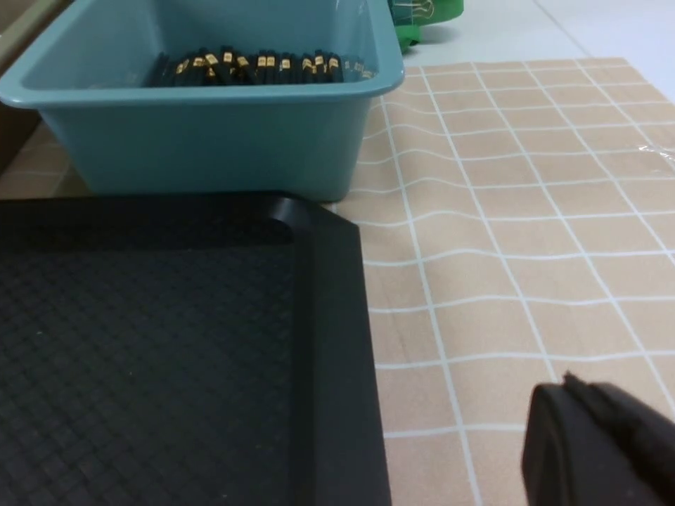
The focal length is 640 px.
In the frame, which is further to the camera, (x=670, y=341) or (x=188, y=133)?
(x=188, y=133)

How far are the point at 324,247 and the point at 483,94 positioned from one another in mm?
277

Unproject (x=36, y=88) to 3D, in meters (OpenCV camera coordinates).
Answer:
(-0.175, -0.096, 0.377)

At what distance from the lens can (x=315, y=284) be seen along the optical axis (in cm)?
30.4

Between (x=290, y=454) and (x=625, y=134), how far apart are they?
355 mm

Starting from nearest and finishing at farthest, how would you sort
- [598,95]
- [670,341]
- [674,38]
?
[670,341] → [598,95] → [674,38]

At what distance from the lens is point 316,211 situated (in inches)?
14.32

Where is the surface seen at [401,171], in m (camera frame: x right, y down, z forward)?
(0.044, -0.057, 0.443)

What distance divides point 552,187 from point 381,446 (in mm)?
253

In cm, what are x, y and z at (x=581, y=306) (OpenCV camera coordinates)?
(12.6, 2.8, 33.0)

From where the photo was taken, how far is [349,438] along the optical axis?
0.765 ft

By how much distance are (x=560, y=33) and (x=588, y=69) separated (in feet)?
0.288

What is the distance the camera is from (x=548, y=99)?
52.1cm

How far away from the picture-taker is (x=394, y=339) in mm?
317

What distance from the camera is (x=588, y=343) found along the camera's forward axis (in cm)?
30.9

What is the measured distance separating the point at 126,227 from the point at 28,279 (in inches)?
2.43

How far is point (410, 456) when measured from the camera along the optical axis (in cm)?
26.3

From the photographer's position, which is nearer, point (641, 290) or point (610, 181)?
point (641, 290)

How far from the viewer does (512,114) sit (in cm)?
50.3

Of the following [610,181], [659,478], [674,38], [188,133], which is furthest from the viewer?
[674,38]

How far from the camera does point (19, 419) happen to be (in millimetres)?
278

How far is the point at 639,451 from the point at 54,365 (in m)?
0.281
